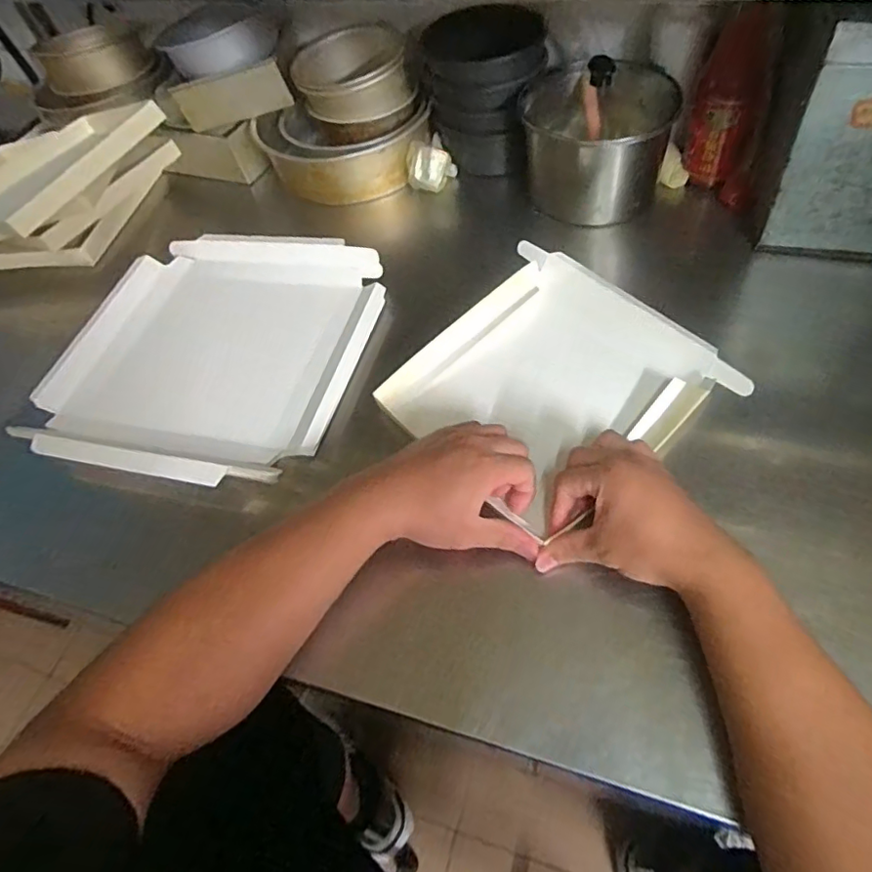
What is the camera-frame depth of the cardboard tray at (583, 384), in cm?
56.0
